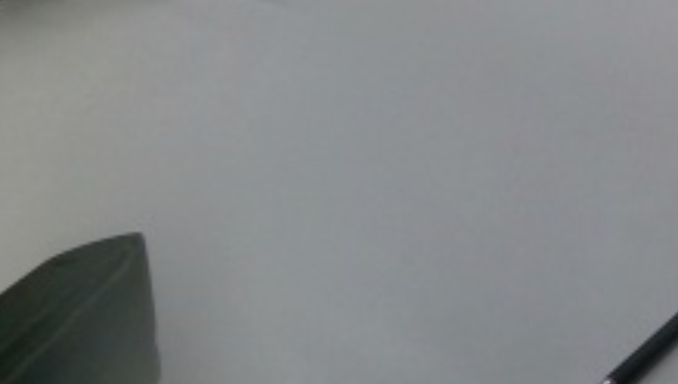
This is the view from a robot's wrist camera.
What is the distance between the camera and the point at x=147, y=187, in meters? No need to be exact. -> 0.26m.
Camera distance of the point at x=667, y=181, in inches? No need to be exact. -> Estimated at 9in.
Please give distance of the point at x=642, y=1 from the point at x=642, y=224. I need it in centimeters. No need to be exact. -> The distance is about 19cm.
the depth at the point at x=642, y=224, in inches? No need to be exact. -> Approximately 9in.
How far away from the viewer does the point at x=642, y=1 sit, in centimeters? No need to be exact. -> Its depth is about 36cm.
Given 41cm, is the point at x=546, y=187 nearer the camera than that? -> yes
